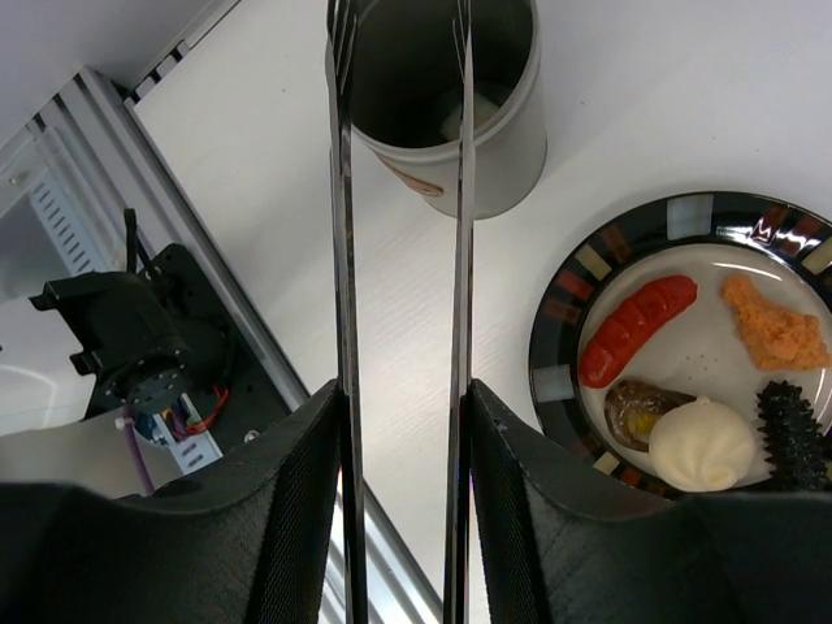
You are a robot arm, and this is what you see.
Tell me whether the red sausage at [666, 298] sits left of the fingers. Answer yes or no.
no
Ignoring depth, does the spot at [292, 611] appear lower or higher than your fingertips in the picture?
lower
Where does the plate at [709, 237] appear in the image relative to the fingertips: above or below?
above
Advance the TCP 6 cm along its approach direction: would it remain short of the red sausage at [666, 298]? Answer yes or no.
yes
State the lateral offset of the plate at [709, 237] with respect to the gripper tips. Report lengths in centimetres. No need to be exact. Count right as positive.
+20
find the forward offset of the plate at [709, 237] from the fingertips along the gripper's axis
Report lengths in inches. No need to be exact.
7
